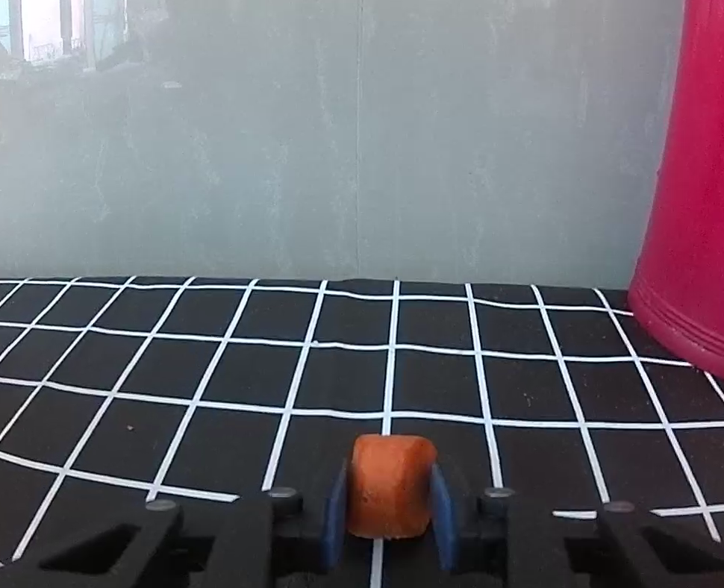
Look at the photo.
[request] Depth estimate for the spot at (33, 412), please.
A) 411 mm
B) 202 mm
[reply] B
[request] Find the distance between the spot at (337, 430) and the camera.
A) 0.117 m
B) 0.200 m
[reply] B
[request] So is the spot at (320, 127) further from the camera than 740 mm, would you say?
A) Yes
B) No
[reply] B
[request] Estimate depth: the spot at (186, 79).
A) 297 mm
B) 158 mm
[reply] A
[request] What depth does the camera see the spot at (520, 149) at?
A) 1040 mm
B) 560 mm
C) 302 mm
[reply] C
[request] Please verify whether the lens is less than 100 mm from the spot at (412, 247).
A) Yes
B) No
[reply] B
